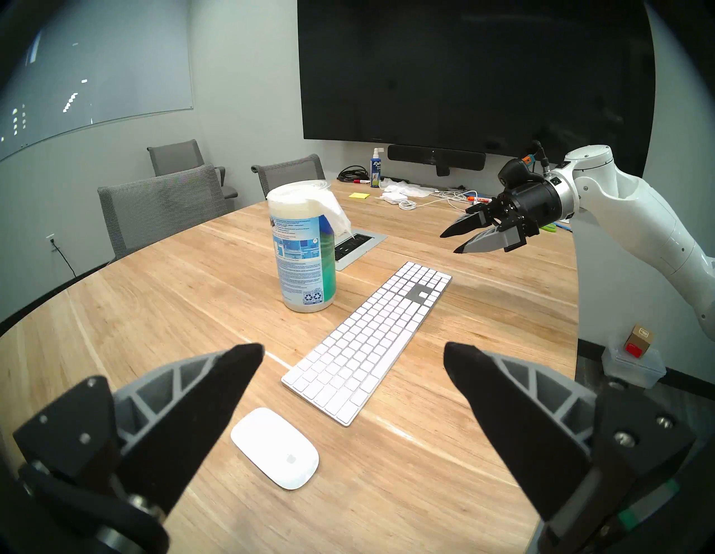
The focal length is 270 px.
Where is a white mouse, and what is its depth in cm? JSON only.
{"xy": [269, 441], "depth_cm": 28.4}
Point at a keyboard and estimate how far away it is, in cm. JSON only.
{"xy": [343, 370], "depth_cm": 38.3}
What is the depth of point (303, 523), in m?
0.23
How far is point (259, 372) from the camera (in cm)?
38.6
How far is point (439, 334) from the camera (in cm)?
45.8
